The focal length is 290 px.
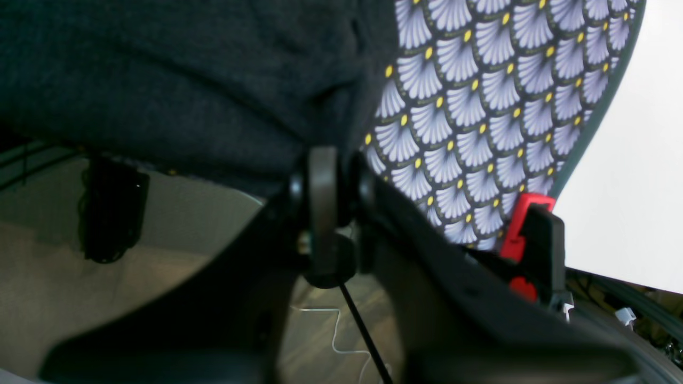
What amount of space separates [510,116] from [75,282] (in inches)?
43.26

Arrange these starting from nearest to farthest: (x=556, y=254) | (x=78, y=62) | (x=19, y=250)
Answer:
1. (x=78, y=62)
2. (x=556, y=254)
3. (x=19, y=250)

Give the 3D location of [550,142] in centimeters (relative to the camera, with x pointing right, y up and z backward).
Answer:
(15.2, 3.7, -21.2)

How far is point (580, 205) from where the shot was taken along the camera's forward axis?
0.243 meters

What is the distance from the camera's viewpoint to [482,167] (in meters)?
0.203

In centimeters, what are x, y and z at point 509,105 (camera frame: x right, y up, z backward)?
(11.0, 5.8, -19.1)

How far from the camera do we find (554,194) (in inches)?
9.04

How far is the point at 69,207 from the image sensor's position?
75.8cm

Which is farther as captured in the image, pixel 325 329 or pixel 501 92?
pixel 325 329

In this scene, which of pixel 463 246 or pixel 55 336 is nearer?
pixel 463 246

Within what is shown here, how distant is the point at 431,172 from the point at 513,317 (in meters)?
0.149

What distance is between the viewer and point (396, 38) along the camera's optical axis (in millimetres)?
157

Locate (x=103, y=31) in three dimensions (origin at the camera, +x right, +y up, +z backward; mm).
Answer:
(-96, 66, -117)

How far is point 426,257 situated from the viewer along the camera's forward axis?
0.065 meters

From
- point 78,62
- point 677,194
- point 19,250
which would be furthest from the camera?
point 19,250

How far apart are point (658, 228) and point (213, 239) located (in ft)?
2.989

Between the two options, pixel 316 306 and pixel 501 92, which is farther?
pixel 316 306

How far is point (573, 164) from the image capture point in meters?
0.224

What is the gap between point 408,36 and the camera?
16.0 centimetres

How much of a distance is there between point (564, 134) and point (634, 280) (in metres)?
0.226

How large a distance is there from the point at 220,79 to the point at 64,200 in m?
0.913

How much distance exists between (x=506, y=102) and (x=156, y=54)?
0.197 metres

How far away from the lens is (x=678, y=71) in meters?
0.227
